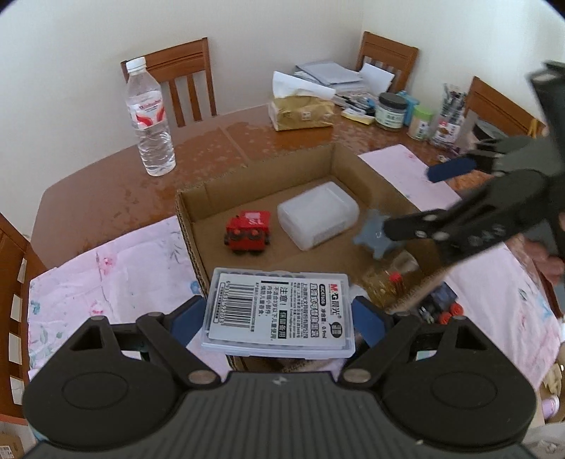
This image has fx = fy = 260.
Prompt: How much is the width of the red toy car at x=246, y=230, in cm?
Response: 5.1 cm.

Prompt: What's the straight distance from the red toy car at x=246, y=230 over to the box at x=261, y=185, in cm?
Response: 9.1 cm.

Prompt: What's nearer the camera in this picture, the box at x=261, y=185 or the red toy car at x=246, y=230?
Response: The red toy car.

